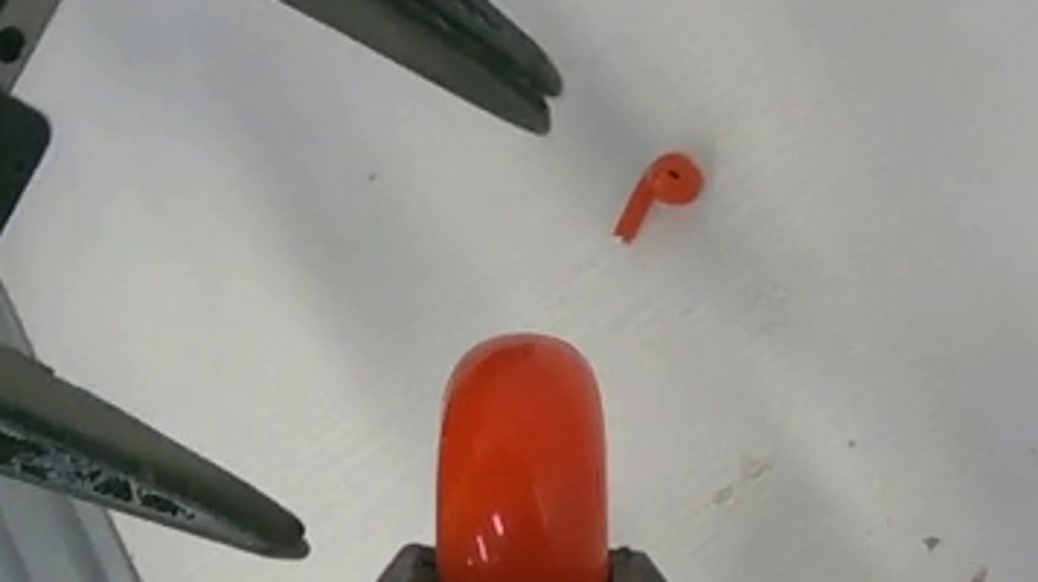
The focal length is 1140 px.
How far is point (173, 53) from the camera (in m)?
0.414
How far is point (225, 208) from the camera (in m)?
0.401
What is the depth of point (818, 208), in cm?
33.5
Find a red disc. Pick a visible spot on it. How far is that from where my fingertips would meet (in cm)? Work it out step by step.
Where the fingertips would meet: at (528, 567), depth ≈ 14.9 cm
Red disc: at (524, 571), depth ≈ 12.5 cm
Forward = object depth - fingertip depth = 12.5 - 14.9 = -2.4 cm
Right of the fingertips ≈ 0.0 cm
Down from the fingertips ≈ -0.2 cm
Straight-line distance = sqrt(forward^2 + right^2 + down^2) = sqrt((-2.4)^2 + 0.0^2 + (-0.2)^2) = 2.4 cm
